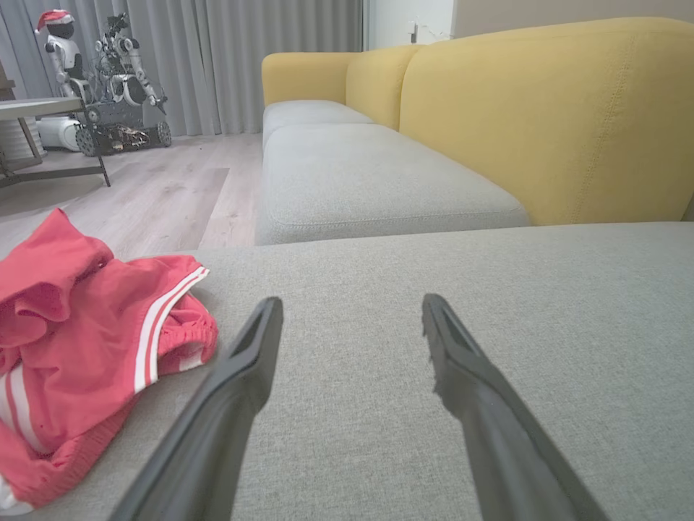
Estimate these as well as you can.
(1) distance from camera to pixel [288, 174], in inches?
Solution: I'd say 33.5 in.
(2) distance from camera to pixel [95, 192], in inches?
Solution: I'd say 74.8 in.
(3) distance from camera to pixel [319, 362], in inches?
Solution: I'd say 10.8 in.
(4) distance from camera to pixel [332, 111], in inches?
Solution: I'd say 80.5 in.
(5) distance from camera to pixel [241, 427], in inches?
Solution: I'd say 2.9 in.
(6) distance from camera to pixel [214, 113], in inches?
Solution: I'd say 136.5 in.
